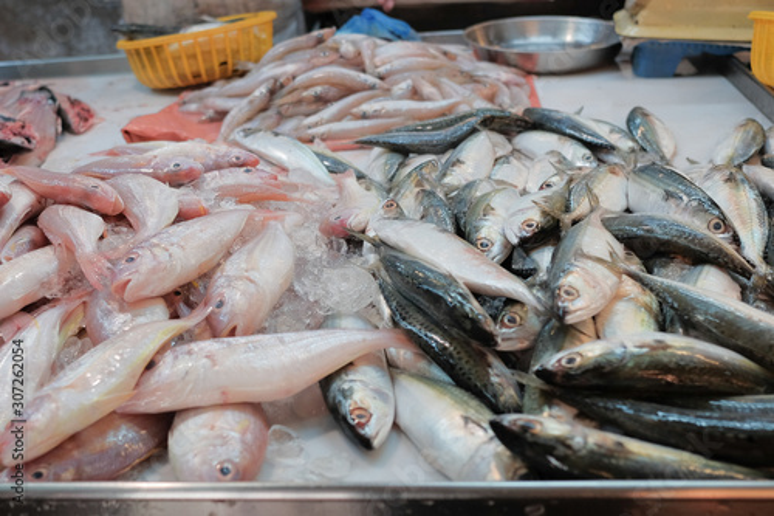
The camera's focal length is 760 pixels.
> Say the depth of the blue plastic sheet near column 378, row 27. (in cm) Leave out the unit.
161.4
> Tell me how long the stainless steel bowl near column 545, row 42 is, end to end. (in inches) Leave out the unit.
13.0
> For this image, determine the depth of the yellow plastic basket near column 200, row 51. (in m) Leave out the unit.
1.469
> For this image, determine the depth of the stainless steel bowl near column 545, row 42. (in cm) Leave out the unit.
165.1
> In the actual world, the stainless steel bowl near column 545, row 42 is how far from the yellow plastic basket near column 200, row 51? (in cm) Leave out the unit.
72.9
